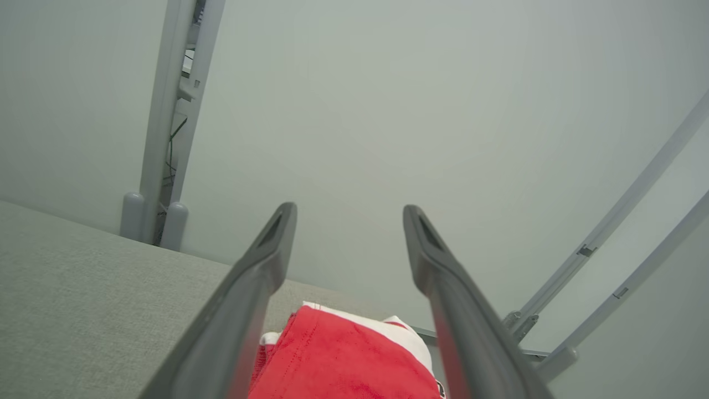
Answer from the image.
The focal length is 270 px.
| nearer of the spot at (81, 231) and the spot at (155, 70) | spot at (81, 231) |
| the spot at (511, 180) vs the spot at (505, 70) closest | spot at (505, 70) |
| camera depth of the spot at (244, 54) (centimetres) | 47 |
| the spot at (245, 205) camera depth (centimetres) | 60 |
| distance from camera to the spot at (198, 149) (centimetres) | 53 |
